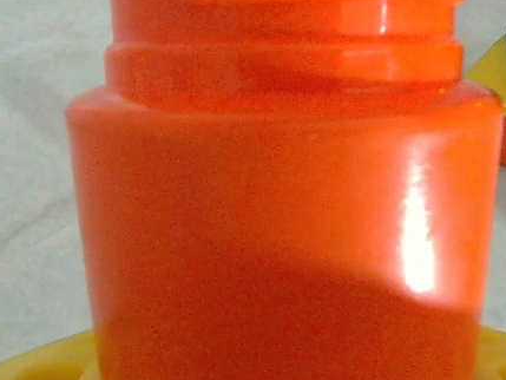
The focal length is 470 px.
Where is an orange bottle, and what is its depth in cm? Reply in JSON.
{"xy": [286, 146], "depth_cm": 4.7}
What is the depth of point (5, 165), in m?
0.294
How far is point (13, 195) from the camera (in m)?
0.286
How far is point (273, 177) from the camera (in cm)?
4.8
